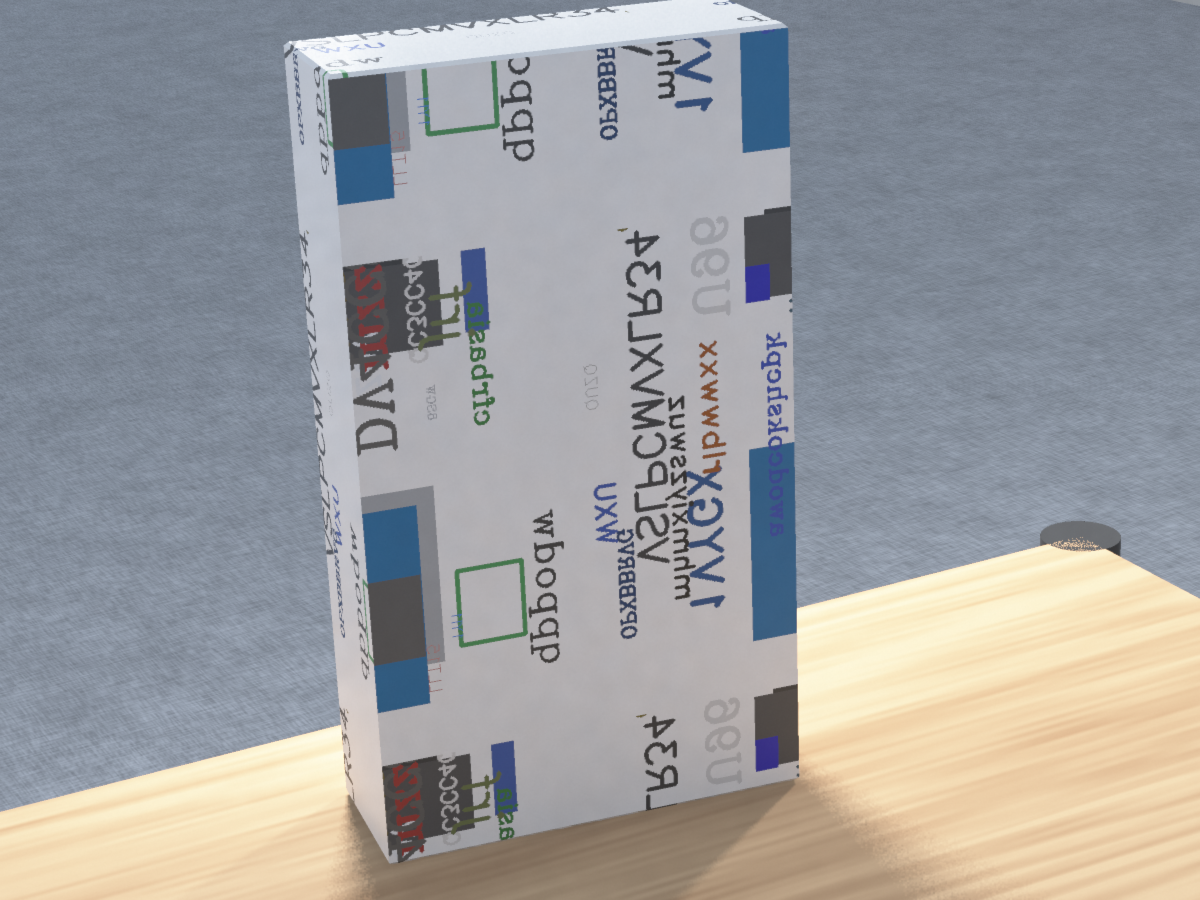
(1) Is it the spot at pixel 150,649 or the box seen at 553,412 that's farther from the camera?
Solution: spot at pixel 150,649
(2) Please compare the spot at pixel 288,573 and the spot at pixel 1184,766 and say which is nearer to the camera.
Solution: spot at pixel 1184,766
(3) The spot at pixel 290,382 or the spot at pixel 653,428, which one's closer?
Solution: spot at pixel 653,428
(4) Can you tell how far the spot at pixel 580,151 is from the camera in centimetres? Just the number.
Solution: 49.1
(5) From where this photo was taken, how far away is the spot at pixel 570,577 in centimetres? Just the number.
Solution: 51.9
